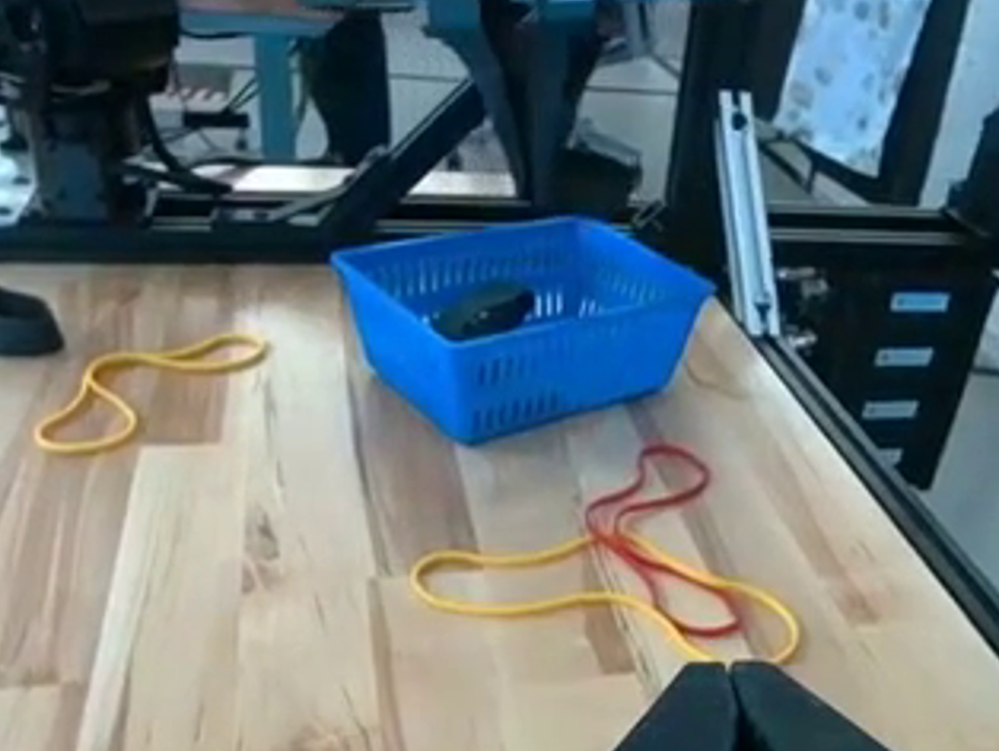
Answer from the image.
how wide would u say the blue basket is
About 0.16 m.
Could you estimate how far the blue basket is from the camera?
About 0.47 m.
